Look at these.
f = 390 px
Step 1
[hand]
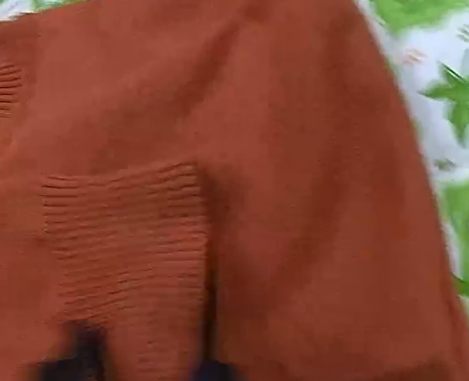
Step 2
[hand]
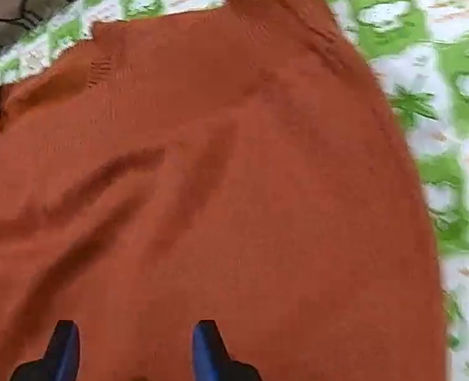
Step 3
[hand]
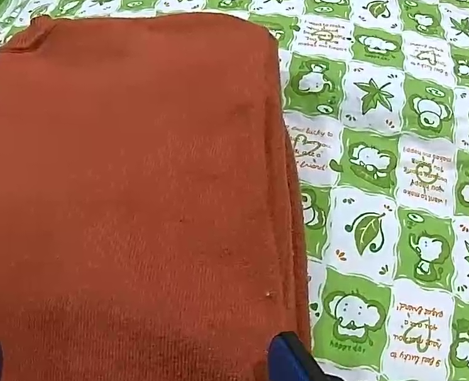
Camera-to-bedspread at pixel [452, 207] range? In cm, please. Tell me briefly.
Estimated at 21.6 cm.
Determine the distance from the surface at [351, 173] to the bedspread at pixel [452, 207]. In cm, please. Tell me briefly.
The distance is about 7.0 cm.
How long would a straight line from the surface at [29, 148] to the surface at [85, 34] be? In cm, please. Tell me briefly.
Approximately 10.8 cm.
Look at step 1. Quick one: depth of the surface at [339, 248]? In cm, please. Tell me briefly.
Roughly 10.7 cm.
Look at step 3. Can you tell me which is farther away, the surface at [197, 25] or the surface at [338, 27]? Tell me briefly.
The surface at [338, 27], I'd say.
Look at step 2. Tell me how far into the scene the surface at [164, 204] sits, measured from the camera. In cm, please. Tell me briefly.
Looks like 19.9 cm.
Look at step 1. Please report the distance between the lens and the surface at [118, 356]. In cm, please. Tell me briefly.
I'd say 10.7 cm.
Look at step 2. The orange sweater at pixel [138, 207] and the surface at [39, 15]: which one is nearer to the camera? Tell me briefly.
The orange sweater at pixel [138, 207].
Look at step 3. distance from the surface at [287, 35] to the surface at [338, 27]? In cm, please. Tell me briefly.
4.2 cm or so.
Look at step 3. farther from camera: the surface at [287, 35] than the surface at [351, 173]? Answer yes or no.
Yes.
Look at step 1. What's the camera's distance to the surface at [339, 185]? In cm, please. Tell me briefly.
Around 11.1 cm.
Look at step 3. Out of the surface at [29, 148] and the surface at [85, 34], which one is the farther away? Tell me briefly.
The surface at [85, 34] is the more distant one.
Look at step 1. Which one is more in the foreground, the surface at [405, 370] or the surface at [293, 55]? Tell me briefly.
Should be the surface at [405, 370].
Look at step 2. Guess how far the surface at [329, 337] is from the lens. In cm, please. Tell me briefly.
14.1 cm or so.
